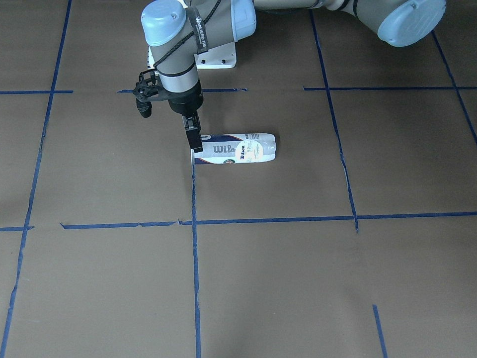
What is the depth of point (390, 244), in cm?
83.5
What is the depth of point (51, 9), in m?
1.10
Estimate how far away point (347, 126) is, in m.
0.97
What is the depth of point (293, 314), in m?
0.76
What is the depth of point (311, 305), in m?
0.77
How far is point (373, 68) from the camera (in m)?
1.06
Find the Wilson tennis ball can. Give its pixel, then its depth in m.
(232, 148), 0.857 m
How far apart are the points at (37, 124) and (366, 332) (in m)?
0.96
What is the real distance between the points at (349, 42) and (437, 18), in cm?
43.5
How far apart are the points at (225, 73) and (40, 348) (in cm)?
83.2
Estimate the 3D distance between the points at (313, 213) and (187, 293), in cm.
36.1
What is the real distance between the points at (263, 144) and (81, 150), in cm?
47.1
